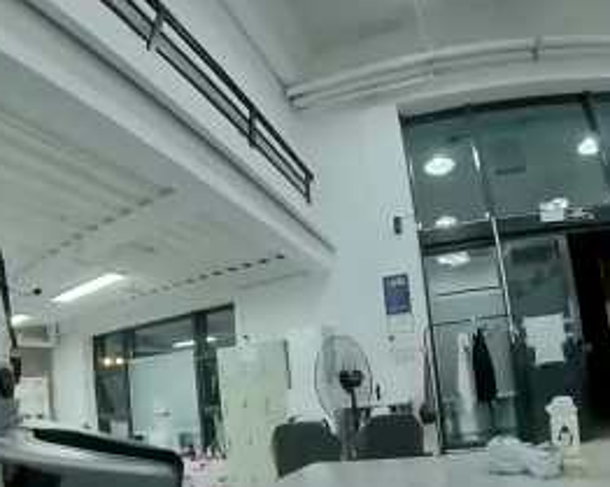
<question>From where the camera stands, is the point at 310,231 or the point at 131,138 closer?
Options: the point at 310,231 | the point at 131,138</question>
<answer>the point at 131,138</answer>
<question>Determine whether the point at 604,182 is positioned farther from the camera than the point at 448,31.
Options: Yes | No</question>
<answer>No</answer>
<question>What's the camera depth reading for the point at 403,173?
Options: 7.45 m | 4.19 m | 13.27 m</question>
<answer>4.19 m</answer>
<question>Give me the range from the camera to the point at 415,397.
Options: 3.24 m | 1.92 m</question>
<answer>3.24 m</answer>
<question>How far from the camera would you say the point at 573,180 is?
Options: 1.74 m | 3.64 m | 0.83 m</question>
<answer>3.64 m</answer>
